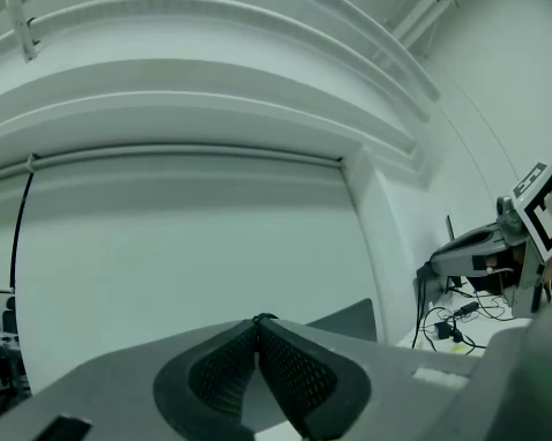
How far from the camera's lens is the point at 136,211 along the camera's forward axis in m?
0.54

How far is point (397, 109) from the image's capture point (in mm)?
1455

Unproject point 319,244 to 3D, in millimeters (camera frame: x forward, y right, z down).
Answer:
(837, 211, 114)

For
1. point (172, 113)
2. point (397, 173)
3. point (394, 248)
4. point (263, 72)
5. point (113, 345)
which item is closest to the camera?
point (113, 345)

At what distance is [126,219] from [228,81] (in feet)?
2.47

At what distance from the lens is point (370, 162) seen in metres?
0.98

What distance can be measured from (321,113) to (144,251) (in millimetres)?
1153

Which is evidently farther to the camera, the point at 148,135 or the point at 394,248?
the point at 394,248

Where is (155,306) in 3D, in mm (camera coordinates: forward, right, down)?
(462, -397, 285)

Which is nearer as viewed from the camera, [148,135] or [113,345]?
[113,345]

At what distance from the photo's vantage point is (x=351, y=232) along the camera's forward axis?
0.97 m

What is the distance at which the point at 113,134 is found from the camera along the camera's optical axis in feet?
1.71

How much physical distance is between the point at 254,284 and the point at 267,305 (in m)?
0.10

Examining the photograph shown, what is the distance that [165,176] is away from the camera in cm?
63.9

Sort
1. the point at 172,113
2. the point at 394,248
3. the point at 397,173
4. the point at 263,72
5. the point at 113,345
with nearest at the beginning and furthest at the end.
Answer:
the point at 113,345, the point at 172,113, the point at 263,72, the point at 394,248, the point at 397,173

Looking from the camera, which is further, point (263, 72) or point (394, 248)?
point (394, 248)

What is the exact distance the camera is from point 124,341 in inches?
14.61

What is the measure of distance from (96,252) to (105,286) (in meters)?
0.13

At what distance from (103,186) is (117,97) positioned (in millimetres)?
362

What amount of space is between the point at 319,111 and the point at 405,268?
1002 mm

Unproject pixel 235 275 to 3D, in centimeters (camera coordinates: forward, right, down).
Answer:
(61.7, -15.1, 20.4)

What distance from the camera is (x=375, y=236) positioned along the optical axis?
3.129 feet

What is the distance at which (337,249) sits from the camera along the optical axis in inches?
34.48
